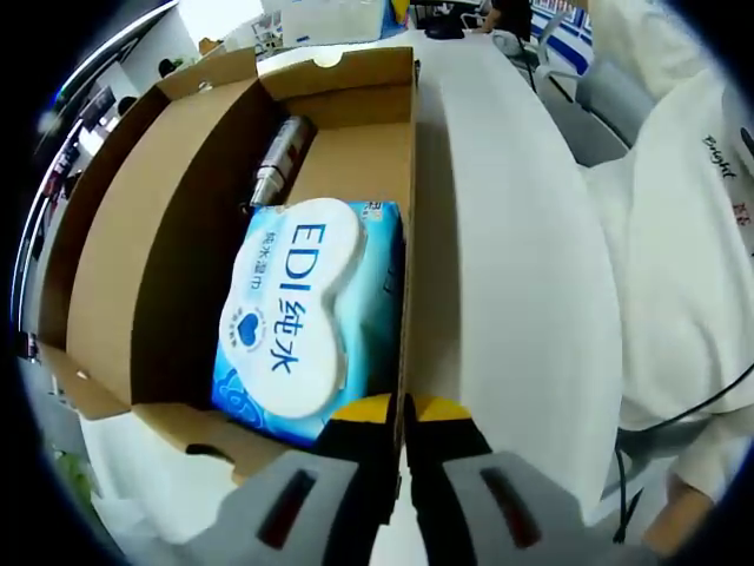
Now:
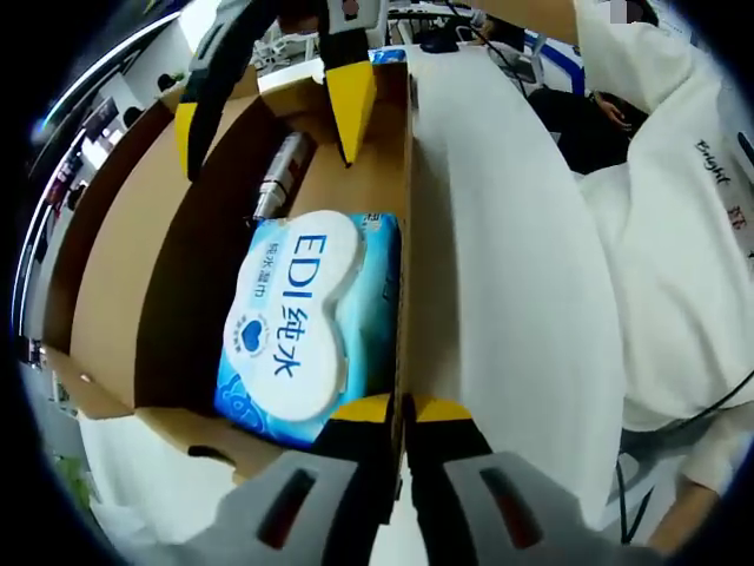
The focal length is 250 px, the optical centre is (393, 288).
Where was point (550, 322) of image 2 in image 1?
[553, 319]
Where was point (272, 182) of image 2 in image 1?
[270, 167]
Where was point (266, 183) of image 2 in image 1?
[264, 168]
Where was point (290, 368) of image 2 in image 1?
[288, 364]
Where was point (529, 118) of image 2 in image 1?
[535, 109]
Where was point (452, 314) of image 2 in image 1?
[454, 308]
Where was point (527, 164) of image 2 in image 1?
[532, 155]
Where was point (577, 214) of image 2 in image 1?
[583, 208]
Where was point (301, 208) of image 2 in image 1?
[299, 195]
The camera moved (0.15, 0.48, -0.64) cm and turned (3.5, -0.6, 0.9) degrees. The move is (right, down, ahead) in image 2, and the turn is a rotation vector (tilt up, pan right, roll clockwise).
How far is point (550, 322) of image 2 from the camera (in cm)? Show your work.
Match in image 1: (553, 319)
Lens distortion: too large to triangulate
Depth ~ 15.7 cm
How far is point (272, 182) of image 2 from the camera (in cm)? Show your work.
Match in image 1: (270, 167)
Lens distortion: too large to triangulate
Depth ~ 19.1 cm
